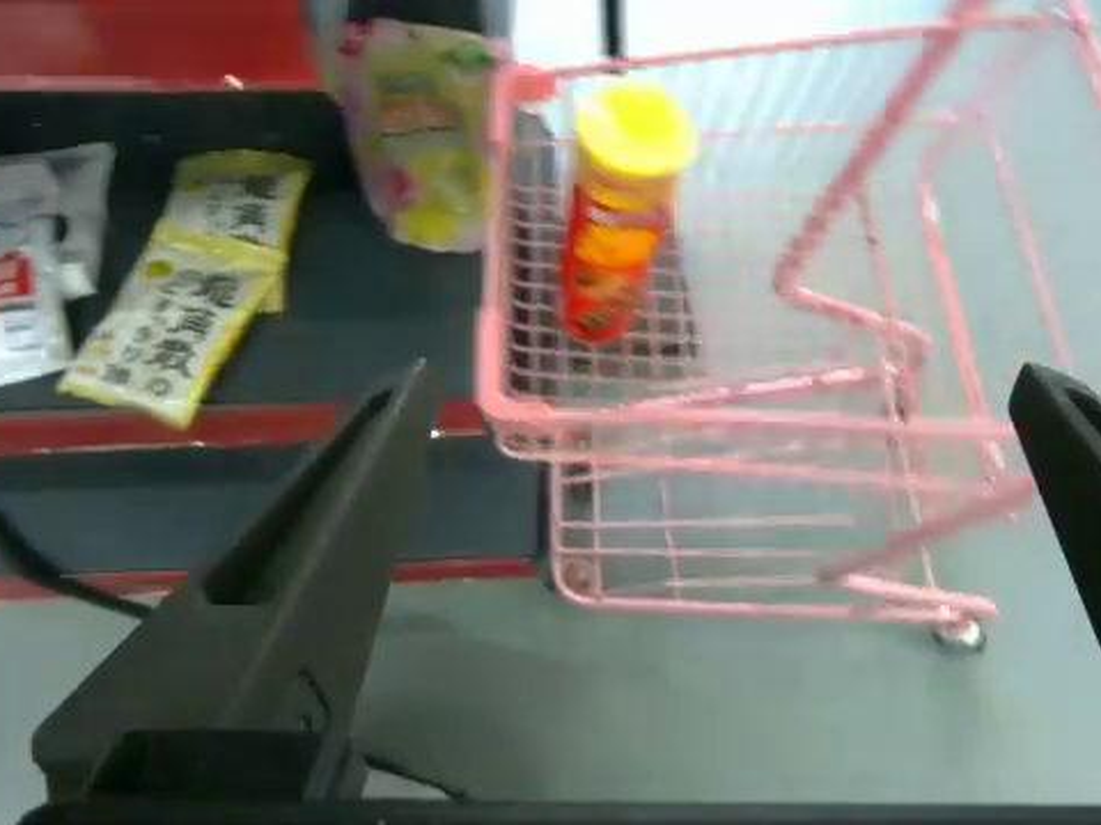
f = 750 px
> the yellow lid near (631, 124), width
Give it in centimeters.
roughly 6.9 cm
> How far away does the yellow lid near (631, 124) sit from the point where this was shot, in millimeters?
439 mm or so.
